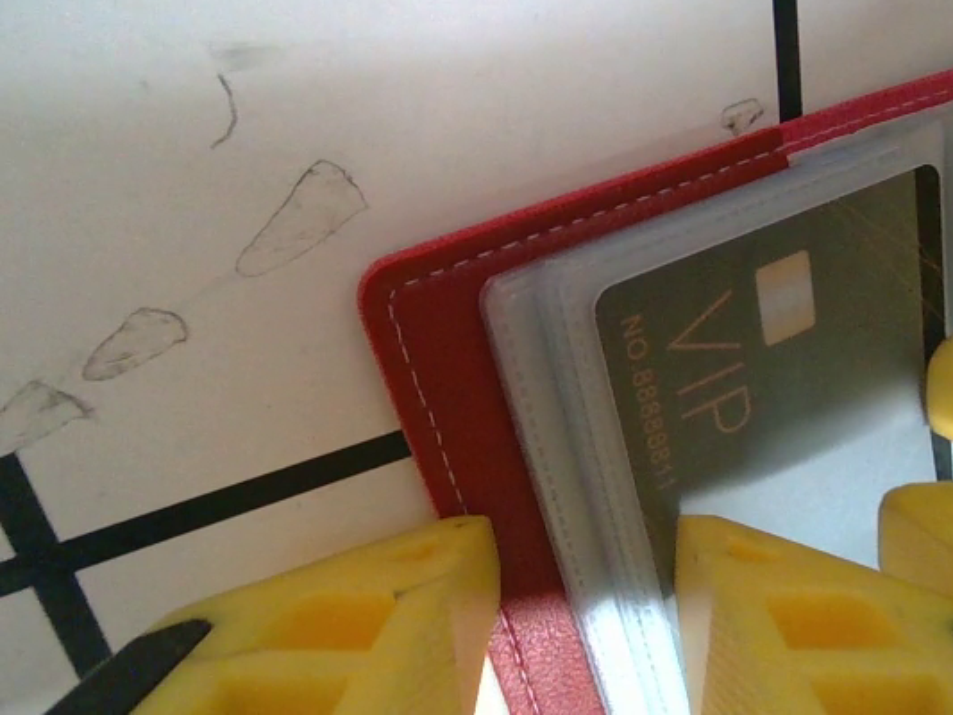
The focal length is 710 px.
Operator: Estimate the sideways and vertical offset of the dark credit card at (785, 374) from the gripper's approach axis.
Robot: 28 mm to the right and 20 mm up.
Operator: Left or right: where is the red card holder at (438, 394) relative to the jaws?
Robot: Left.
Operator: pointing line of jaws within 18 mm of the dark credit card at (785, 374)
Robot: No.
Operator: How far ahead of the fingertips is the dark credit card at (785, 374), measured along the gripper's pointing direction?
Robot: 11 mm.
